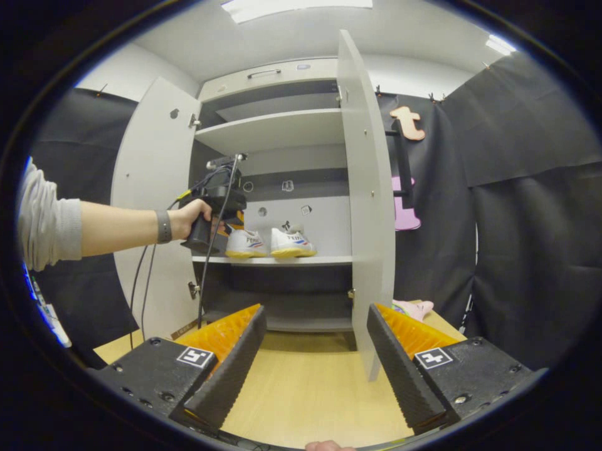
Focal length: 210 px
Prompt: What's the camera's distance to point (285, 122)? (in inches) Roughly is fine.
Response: Around 22 in.

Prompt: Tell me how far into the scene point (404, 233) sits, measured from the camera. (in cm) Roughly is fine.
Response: Looks like 91 cm.

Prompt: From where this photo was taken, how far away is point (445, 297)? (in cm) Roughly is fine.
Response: Roughly 86 cm from the viewpoint.

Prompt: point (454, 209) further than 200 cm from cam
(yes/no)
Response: no

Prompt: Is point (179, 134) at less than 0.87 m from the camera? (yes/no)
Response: yes

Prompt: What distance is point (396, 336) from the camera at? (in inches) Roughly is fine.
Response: The depth is 4 in.

